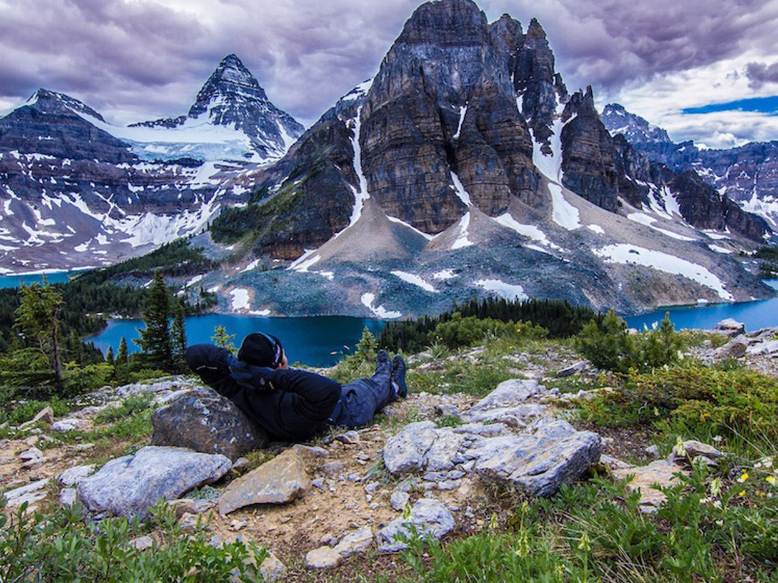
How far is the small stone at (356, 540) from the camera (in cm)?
339.5
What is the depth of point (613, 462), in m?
4.08
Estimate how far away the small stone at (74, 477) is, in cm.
479.7
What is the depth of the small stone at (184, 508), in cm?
392.0
